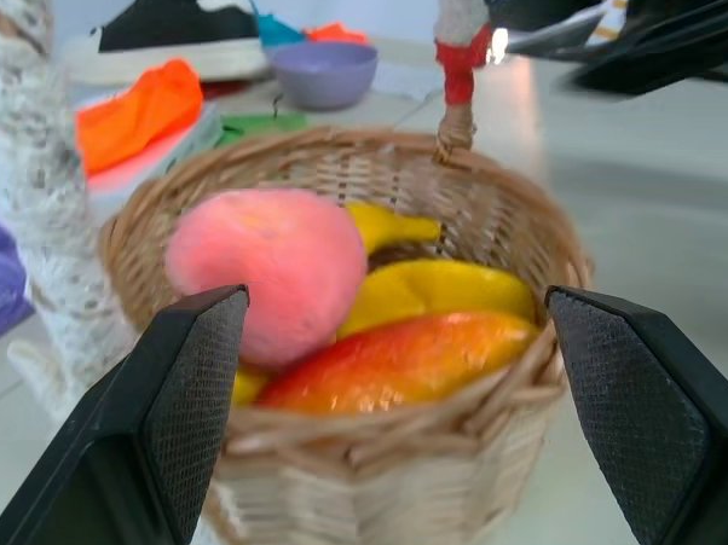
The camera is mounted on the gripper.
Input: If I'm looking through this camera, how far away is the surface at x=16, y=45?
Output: 8.0 cm
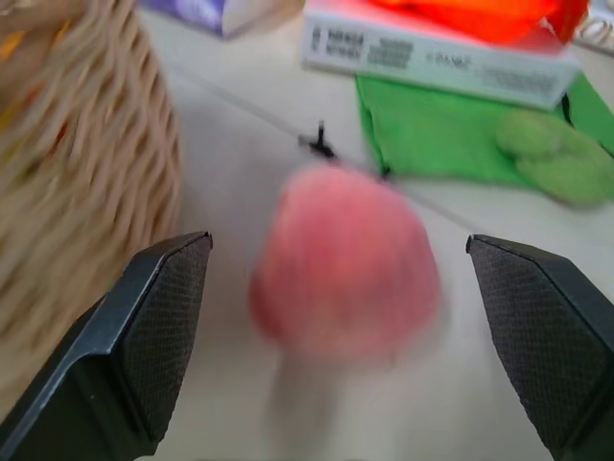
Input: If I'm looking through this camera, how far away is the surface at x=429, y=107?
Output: 25.9 cm
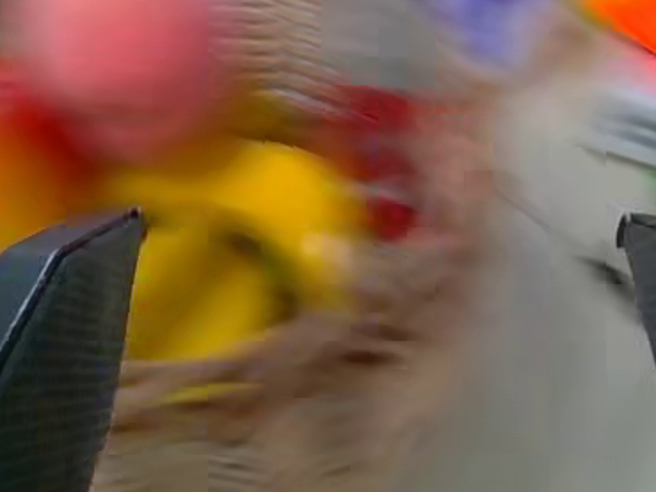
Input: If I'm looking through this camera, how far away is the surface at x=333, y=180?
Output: 22.6 cm
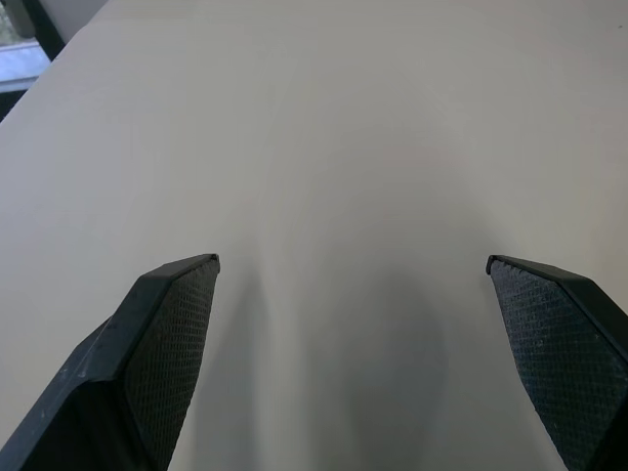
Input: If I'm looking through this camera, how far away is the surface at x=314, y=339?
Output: 11.1 cm
